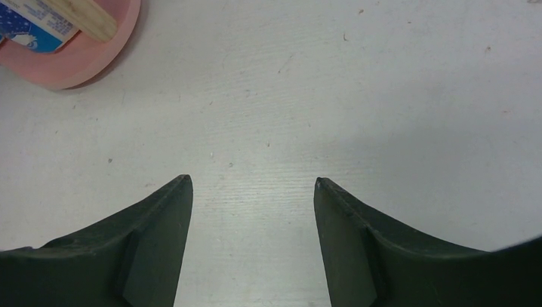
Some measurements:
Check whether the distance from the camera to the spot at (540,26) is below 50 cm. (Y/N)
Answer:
Y
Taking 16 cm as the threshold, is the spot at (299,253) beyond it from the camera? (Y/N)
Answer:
Y
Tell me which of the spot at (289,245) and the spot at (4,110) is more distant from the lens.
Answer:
The spot at (4,110)
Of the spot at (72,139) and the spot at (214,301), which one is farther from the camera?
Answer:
The spot at (72,139)
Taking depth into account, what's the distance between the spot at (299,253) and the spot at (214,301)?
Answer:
8.0 cm
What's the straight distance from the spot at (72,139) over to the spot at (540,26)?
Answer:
44.1 cm
